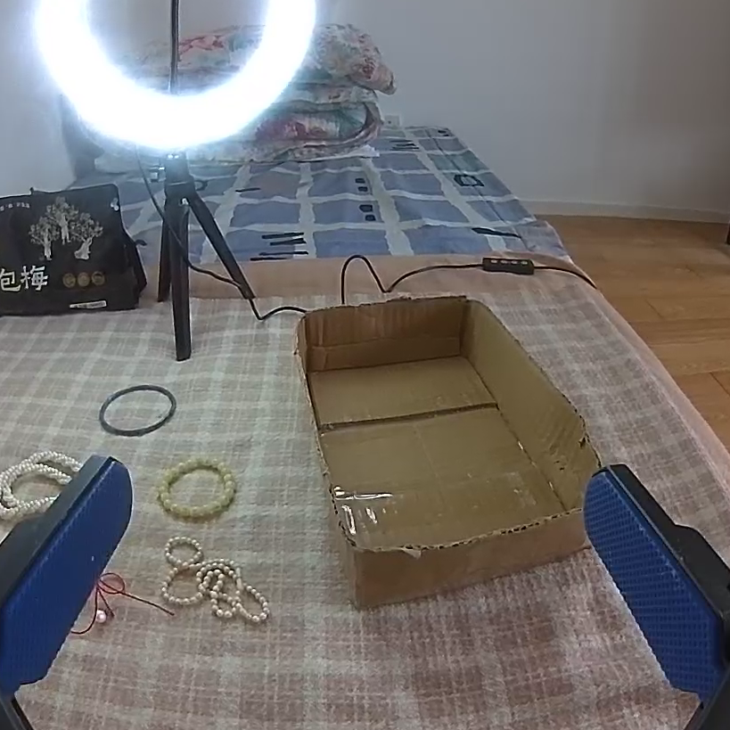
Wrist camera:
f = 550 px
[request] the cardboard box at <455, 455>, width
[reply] 18.9 centimeters or so.
